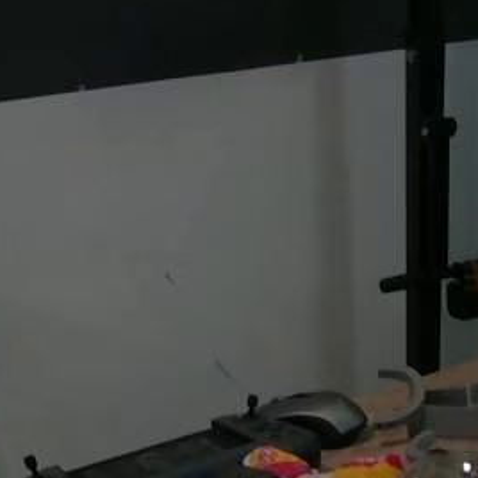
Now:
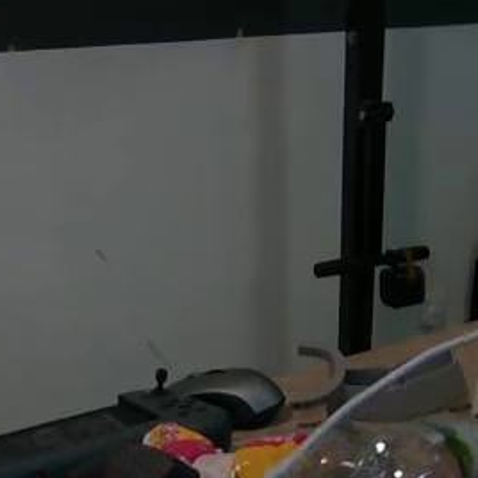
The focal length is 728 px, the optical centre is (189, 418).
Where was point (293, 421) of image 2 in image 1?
[376, 440]
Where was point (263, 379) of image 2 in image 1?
[346, 401]
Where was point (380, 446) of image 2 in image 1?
[467, 466]
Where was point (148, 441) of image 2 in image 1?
[249, 463]
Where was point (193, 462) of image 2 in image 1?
out of view
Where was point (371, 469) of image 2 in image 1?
out of view
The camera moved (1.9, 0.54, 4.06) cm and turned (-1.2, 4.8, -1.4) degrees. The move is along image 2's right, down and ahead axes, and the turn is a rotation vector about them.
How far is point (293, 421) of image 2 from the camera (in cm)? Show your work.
In image 1: (376, 440)
Lens distortion: small
With the camera's turn undone = (376, 440) rotated by (1.2, -4.8, 1.4) degrees = (312, 428)
Parallax in x = 312 - 293 = 19 px
Pixels from centre = 312 - 189 = 123 px
Depth = (focal length * move right - pixels from centre * move ahead) / parallax = (728 * 1.9 - 123 * 4.06) / 19 = (1383.2 - 499.38) / 19 = 883.82 / 19 = 46.5 cm
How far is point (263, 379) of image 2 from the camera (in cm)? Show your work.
In image 1: (346, 401)
Lens distortion: small
With the camera's turn undone = (346, 401) rotated by (1.2, -4.8, 1.4) degrees = (284, 389)
Parallax in x = 284 - 263 = 21 px
Pixels from centre = 284 - 189 = 95 px
Depth = (focal length * move right - pixels from centre * move ahead) / parallax = (728 * 1.9 - 95 * 4.06) / 21 = (1383.2 - 385.7) / 21 = 997.5 / 21 = 47.5 cm
